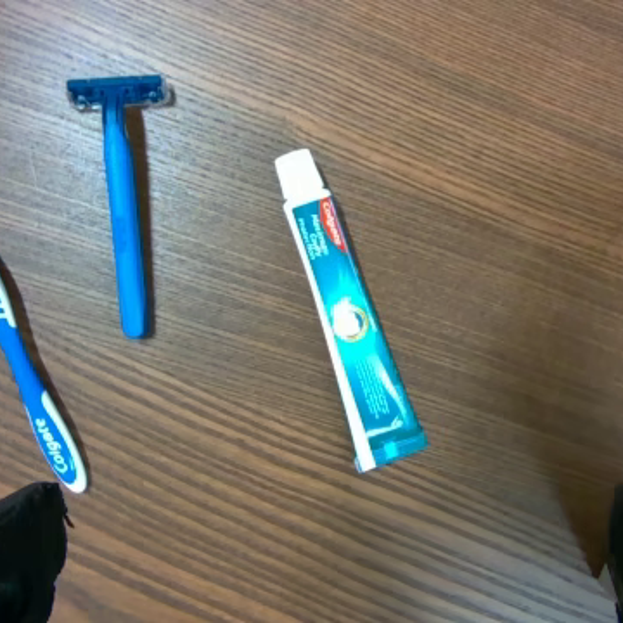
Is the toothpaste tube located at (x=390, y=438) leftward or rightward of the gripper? right
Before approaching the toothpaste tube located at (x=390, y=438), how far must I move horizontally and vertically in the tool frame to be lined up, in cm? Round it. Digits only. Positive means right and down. 2, 9
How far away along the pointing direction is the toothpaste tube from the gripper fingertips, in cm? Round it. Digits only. 13
